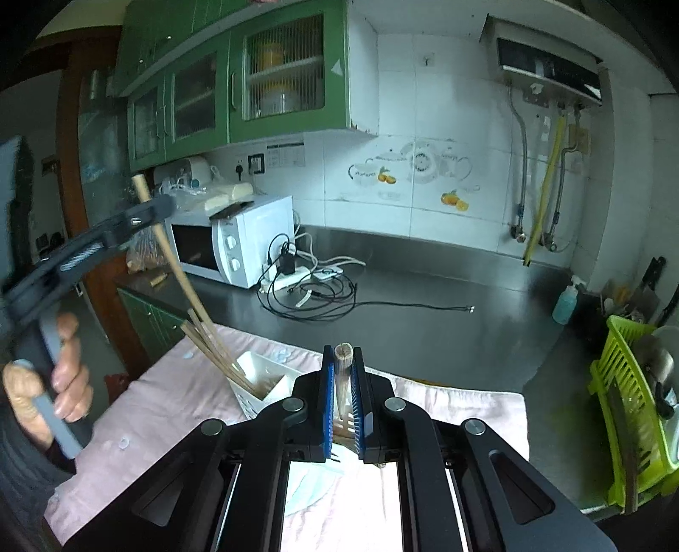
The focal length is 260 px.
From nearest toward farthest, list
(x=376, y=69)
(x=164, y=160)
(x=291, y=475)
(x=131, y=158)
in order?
(x=291, y=475) < (x=376, y=69) < (x=164, y=160) < (x=131, y=158)

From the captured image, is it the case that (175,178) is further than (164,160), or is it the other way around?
(175,178)

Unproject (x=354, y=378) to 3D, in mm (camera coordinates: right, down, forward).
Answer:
(6, 36, 100)

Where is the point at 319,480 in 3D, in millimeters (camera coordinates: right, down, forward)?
(-28, 284, 312)

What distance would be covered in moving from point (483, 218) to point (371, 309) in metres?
0.505

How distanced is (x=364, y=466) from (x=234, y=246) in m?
0.675

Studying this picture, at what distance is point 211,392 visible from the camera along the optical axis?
44.9cm

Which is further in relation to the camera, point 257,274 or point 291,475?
point 257,274

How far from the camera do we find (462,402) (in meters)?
0.422

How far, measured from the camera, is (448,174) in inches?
29.84

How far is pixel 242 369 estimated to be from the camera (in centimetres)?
35.0

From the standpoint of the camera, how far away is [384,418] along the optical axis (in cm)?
7.8

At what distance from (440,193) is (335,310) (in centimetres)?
52.7

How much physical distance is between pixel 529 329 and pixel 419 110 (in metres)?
0.770

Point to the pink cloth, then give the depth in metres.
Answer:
(161, 408), 0.393 metres

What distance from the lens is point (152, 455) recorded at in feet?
0.981

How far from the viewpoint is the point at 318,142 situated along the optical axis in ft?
2.814

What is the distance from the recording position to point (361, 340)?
24.45 inches
